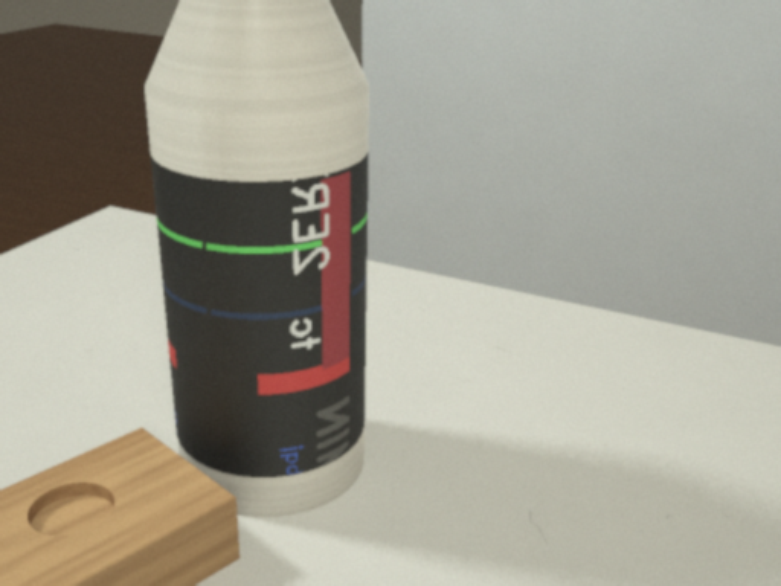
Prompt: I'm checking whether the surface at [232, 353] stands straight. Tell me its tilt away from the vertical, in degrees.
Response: 0

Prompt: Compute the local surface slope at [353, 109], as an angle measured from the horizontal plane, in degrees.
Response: 90

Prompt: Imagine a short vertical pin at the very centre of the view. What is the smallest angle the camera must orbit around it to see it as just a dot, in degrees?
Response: 65

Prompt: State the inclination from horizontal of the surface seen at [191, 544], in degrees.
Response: 90

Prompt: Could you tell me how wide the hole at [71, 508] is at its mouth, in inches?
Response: 1

